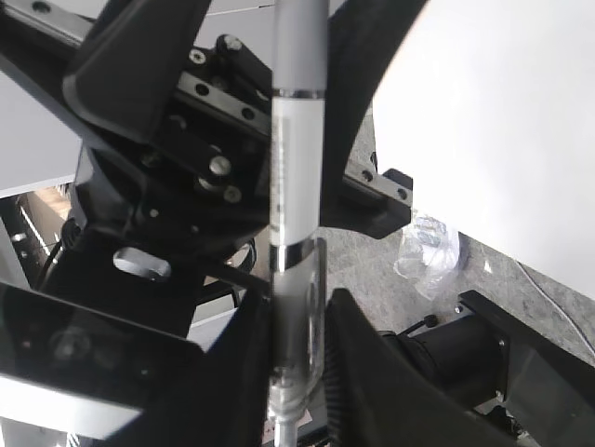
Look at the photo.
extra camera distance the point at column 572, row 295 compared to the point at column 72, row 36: 562 mm.
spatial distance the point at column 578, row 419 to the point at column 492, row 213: 165 mm.
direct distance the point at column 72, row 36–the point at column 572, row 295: 765 mm.
